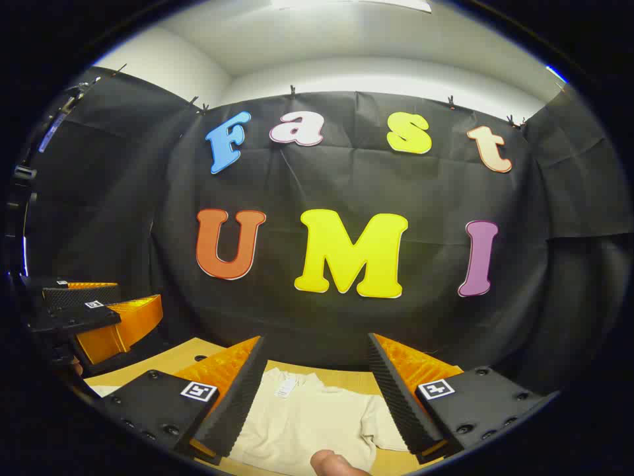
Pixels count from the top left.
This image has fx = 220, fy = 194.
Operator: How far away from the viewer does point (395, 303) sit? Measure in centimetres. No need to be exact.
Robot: 62
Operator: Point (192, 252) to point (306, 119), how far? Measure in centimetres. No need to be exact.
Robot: 69
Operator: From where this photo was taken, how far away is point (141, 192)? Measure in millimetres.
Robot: 591
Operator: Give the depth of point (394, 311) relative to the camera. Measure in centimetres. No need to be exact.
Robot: 62
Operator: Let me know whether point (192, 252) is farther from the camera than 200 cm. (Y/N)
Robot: N
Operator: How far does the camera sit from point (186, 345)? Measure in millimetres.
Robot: 585
